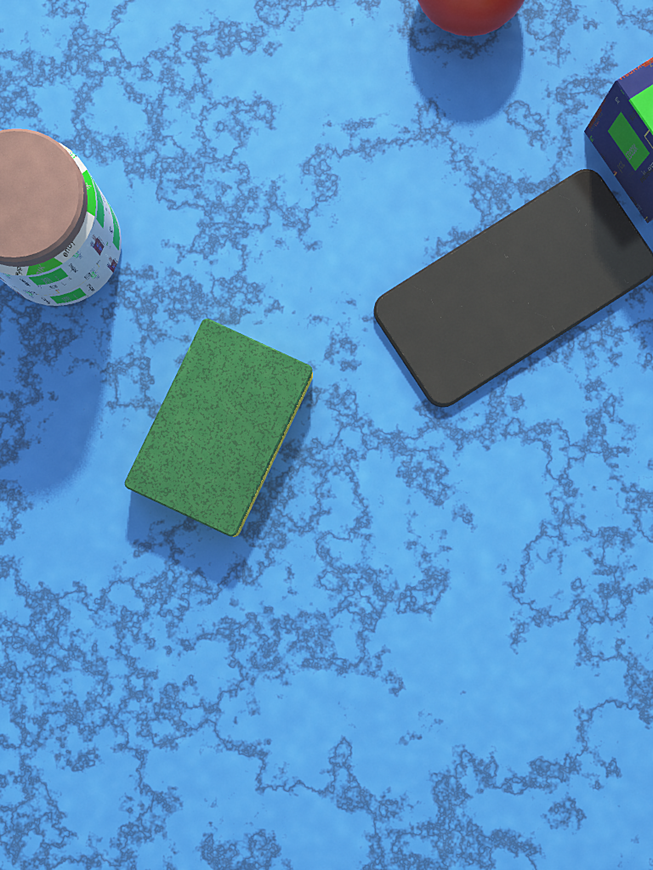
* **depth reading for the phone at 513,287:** 72.4 centimeters
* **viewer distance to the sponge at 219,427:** 69.7 centimeters
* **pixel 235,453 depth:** 69.5 centimeters
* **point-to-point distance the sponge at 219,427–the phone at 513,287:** 19.4 centimeters
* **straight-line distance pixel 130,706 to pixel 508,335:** 31.2 centimeters
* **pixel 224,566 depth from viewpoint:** 71.7 centimeters
